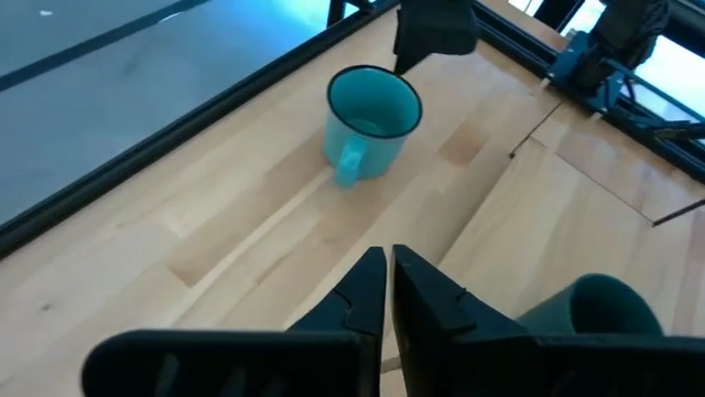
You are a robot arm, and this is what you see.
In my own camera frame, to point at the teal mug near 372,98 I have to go up.
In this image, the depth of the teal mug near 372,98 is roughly 18 in.
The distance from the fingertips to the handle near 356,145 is 11 in.
